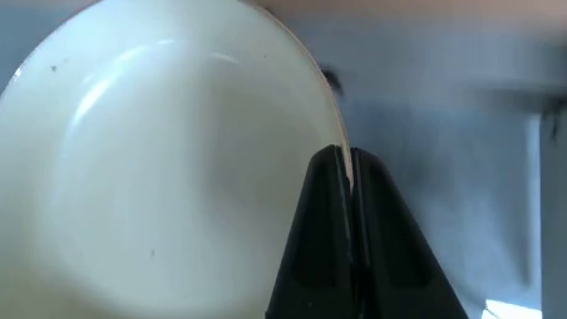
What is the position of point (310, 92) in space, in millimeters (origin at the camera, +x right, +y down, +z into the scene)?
(9, -21, 133)

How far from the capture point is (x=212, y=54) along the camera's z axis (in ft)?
0.51

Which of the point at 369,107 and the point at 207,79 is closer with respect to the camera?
the point at 207,79

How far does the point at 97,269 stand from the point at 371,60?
0.47 m

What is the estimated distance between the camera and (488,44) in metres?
0.50

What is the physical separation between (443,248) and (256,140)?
0.85m

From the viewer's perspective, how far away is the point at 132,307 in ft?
0.51

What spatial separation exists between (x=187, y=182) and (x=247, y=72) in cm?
4.8

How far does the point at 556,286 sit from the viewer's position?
23.66 inches

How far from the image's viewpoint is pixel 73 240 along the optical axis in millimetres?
162

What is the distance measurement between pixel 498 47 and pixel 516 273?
1.840 feet

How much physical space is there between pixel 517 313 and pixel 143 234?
0.92 m

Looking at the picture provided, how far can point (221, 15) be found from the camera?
142mm

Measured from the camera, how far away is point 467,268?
34.32 inches

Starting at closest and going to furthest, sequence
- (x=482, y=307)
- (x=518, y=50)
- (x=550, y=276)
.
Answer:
(x=518, y=50), (x=550, y=276), (x=482, y=307)

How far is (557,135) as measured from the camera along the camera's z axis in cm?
60.4

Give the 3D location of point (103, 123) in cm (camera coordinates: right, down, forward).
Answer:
(-6.9, -1.4, 16.6)

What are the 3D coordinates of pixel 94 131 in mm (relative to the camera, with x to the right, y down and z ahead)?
(-73, -11, 166)

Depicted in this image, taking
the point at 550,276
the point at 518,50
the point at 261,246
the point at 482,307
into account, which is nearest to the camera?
the point at 261,246

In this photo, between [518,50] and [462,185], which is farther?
[462,185]

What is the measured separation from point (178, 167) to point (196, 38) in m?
0.05

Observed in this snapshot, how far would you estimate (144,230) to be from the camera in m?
0.16
